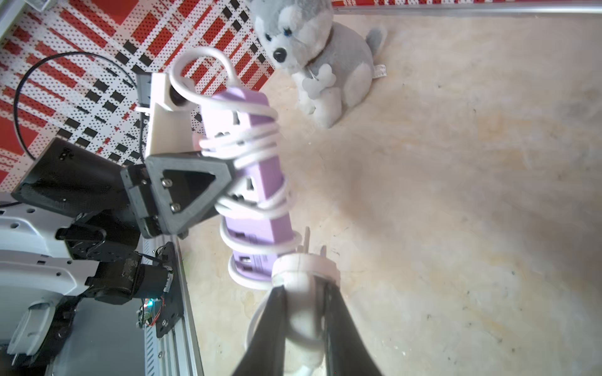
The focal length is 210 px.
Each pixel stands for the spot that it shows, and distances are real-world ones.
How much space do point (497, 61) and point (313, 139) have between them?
0.976ft

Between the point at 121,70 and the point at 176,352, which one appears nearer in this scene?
the point at 176,352

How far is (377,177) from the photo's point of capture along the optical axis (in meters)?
0.32

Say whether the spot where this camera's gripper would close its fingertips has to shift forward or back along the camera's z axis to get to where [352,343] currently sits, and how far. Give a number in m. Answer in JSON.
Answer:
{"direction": "back", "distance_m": 0.032}

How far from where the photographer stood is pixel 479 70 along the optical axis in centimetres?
30.7

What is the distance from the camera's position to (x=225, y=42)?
59.5cm

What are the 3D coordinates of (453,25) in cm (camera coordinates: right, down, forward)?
(26.0, -25.8, 36.5)

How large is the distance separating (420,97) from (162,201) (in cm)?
37.9

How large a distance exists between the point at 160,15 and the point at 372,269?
679mm

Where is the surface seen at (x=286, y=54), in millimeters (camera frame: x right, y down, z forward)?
(-24, -169, 293)

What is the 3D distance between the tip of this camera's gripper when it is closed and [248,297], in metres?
0.31

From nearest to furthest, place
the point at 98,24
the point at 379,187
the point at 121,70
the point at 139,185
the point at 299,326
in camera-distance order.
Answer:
the point at 299,326 < the point at 139,185 < the point at 379,187 < the point at 98,24 < the point at 121,70

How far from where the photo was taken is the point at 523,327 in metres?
0.19

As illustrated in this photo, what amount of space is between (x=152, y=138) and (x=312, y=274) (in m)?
0.20

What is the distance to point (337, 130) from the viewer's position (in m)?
0.41

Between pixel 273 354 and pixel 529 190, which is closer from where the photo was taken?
pixel 273 354

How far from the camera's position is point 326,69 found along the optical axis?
32.8cm

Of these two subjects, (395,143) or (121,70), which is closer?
(395,143)

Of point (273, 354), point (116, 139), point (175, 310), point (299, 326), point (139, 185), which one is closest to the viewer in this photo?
point (273, 354)

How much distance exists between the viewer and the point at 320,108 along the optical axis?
0.38m

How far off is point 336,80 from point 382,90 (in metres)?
0.10

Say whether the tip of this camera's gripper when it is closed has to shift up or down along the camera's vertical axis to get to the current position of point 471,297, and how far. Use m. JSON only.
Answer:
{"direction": "down", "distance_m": 0.057}

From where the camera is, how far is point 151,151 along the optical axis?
0.20 m

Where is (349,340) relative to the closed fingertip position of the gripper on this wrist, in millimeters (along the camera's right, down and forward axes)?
(14, -6, -31)

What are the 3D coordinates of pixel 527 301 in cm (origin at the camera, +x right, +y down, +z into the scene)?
(20.6, 10.1, 19.4)

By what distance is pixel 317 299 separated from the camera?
91 millimetres

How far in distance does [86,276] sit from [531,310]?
23.09 inches
